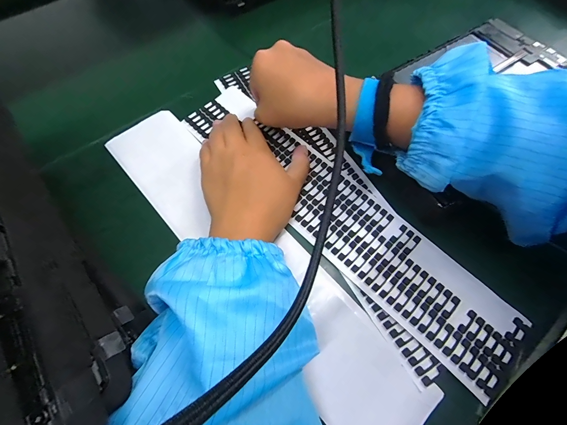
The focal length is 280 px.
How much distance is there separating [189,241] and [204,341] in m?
0.078

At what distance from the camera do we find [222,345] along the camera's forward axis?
0.144m

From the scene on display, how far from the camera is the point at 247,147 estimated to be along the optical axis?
238 millimetres

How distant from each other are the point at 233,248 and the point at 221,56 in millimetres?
292

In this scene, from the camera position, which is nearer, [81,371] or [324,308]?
[81,371]

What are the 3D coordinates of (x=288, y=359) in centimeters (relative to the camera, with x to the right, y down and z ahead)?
(0.3, 8.2, 15.9)

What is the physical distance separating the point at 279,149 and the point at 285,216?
8.1cm

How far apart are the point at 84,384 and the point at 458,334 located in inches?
9.01

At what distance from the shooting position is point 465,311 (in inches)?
8.44

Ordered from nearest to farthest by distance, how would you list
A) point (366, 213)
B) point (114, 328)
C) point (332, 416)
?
point (114, 328), point (332, 416), point (366, 213)

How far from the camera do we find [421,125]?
185 mm

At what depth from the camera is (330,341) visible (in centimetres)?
20.8

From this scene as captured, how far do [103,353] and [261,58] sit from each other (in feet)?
0.712

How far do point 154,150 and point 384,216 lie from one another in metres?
0.225

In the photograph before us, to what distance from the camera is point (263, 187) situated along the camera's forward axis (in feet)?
0.739

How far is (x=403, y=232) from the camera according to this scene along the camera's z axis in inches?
9.49

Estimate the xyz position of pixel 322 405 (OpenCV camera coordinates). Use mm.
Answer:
(27, 131, 194)

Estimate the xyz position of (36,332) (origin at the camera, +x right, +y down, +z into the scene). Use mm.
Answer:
(-99, 48, 114)

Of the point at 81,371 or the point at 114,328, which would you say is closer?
the point at 81,371

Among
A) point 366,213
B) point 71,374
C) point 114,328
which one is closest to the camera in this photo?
point 71,374

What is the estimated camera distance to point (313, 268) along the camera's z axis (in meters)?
0.151

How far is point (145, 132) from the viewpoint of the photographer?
0.286m
